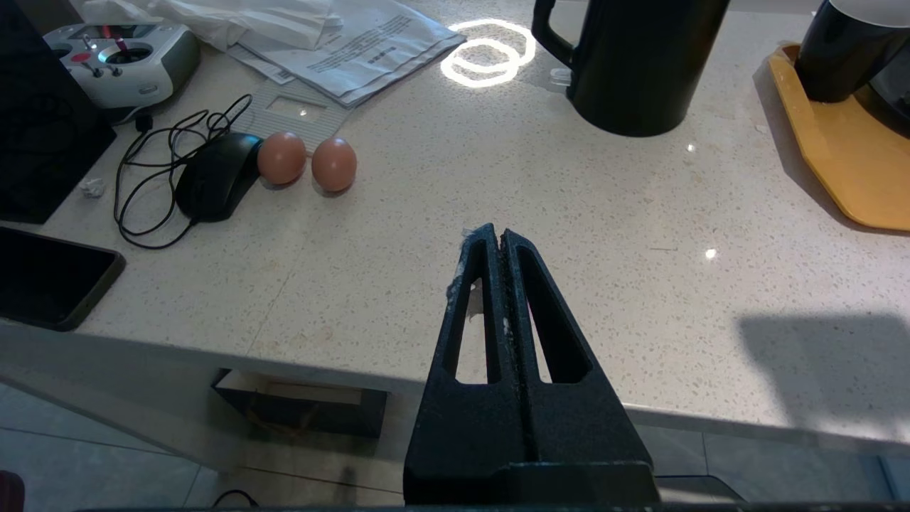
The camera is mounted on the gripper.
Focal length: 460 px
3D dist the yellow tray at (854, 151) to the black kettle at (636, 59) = 0.267 m.
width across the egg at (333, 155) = 0.043 m.
